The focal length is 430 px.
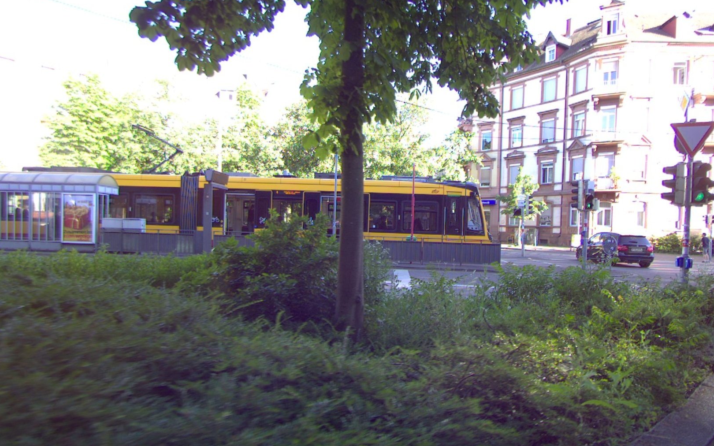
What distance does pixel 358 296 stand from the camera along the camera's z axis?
5275 millimetres

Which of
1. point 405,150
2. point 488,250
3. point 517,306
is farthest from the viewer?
point 405,150

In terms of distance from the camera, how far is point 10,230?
63.0 ft

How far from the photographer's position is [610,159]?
3484 cm

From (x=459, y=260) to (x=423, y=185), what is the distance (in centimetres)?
344

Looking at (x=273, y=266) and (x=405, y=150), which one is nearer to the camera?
(x=273, y=266)

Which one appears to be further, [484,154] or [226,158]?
[484,154]

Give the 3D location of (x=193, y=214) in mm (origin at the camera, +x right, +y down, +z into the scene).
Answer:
(-7011, -327, 18725)

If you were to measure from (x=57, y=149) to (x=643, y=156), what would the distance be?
47439mm

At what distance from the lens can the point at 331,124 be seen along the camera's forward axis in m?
4.16

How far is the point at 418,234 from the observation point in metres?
18.0

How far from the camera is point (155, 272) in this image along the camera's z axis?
6.22 m

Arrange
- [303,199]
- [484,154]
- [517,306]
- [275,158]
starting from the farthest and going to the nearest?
1. [484,154]
2. [275,158]
3. [303,199]
4. [517,306]

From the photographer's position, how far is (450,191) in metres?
18.1

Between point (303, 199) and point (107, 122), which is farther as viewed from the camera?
point (107, 122)

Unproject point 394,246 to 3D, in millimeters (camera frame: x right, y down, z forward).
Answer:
(1380, 835, 15996)

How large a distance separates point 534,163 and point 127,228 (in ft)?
115

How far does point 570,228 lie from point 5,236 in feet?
124

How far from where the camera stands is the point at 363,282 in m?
5.20

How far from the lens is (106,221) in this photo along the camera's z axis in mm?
16757

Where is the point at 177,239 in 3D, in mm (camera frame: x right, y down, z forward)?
(-6796, 592, 16523)

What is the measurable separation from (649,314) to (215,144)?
3919 cm

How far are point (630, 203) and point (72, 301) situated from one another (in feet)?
129
